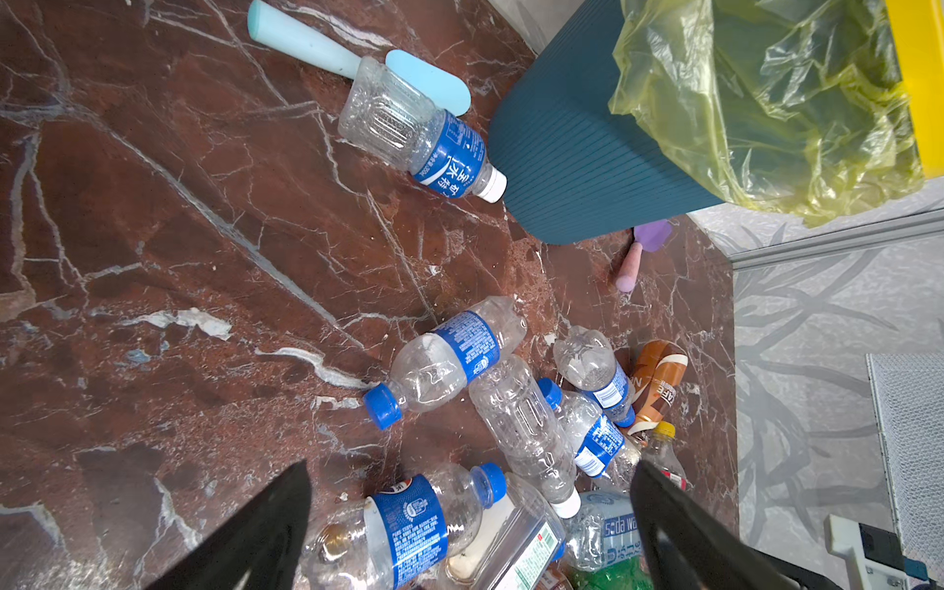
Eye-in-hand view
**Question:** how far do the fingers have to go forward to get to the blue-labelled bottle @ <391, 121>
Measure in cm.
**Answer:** 23.7 centimetres

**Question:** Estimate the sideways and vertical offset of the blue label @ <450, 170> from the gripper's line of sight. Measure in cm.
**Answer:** left: 1.4 centimetres, then up: 4.7 centimetres

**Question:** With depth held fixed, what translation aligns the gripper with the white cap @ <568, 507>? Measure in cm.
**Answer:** right: 10.1 centimetres, then down: 23.8 centimetres

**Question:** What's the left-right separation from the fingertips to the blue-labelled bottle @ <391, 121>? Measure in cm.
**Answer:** left: 6.0 centimetres

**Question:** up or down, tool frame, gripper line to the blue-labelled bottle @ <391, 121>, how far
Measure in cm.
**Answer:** up: 8.4 centimetres

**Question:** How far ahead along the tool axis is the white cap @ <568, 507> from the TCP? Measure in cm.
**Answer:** 14.3 centimetres

